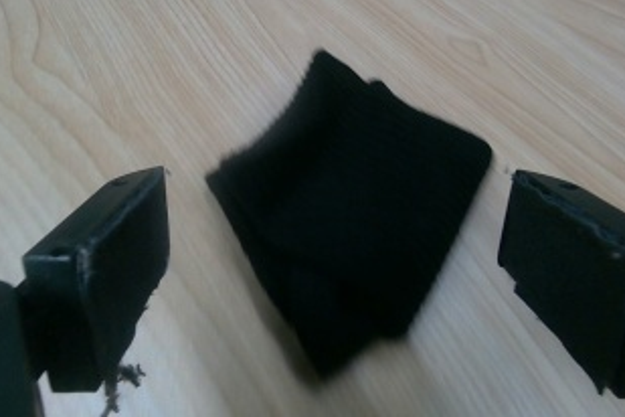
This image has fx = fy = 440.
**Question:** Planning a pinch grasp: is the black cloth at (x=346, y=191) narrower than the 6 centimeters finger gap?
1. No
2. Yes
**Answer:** 1

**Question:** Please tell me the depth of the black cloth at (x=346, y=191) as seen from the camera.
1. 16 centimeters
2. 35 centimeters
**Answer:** 1

